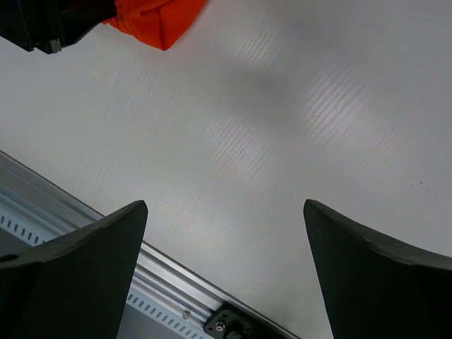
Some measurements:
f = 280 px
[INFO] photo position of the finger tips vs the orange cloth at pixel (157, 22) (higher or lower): lower
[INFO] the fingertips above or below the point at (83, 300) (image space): above
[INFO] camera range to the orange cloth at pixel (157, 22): 231 mm
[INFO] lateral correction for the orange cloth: 57 mm to the left
